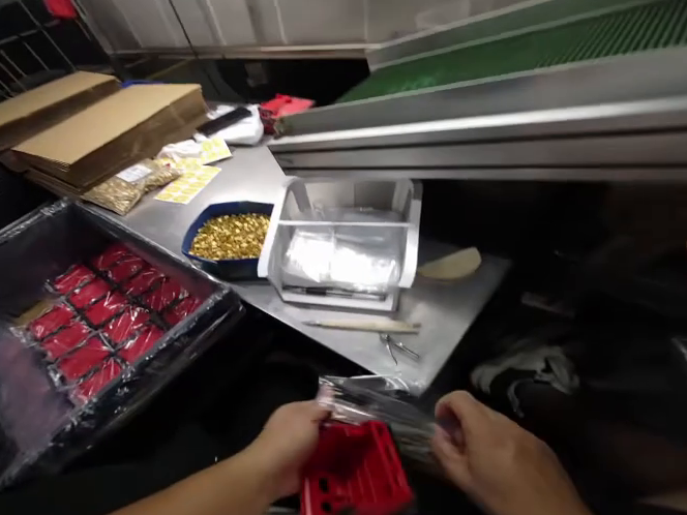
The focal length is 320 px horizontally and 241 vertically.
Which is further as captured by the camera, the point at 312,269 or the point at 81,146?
the point at 81,146

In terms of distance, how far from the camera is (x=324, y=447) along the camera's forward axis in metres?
0.318

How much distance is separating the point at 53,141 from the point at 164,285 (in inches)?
24.57

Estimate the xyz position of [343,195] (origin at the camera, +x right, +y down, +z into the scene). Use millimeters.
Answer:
(-2, -147, 577)

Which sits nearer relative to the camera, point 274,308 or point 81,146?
point 274,308

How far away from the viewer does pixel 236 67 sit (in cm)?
103.8

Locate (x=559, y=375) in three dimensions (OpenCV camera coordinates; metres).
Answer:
(0.423, 0.316, 0.800)

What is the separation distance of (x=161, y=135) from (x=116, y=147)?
5.76 inches

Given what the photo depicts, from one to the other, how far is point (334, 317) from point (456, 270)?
7.70 inches

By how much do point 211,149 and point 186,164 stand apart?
8.6cm

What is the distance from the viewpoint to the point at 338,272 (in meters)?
0.497

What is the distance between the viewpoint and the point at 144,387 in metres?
0.362

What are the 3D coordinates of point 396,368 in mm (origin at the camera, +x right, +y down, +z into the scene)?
(61, 182, 436)

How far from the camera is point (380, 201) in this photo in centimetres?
58.9

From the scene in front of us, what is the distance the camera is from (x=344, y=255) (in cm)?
51.4

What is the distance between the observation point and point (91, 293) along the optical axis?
608 millimetres

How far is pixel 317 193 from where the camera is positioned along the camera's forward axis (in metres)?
0.573

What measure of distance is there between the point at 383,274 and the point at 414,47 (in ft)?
1.794

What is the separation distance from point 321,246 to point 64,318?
582mm

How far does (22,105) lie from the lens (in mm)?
859
